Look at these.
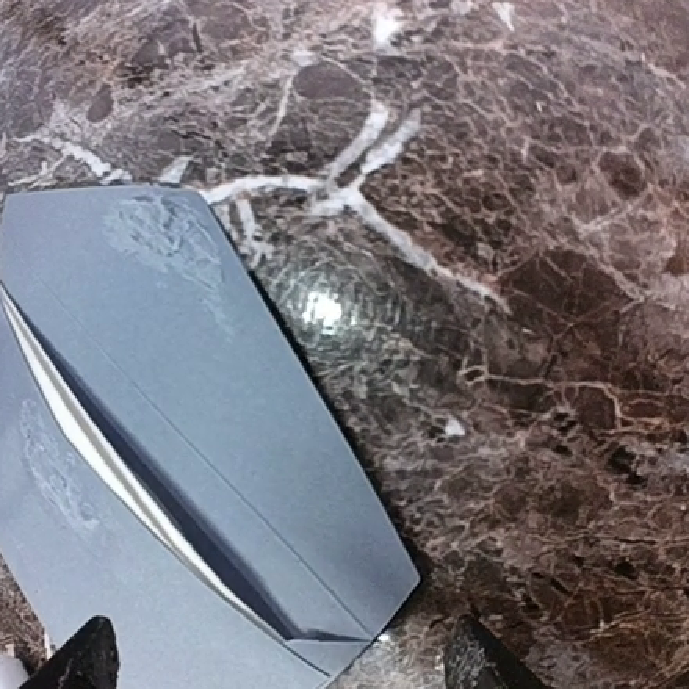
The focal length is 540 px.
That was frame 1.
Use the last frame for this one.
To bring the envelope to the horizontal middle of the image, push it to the right.
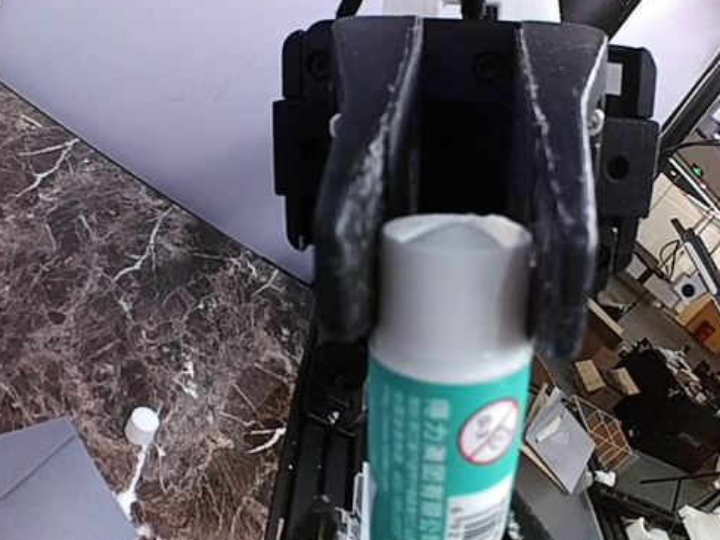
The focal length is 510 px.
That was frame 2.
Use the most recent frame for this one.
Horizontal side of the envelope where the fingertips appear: right
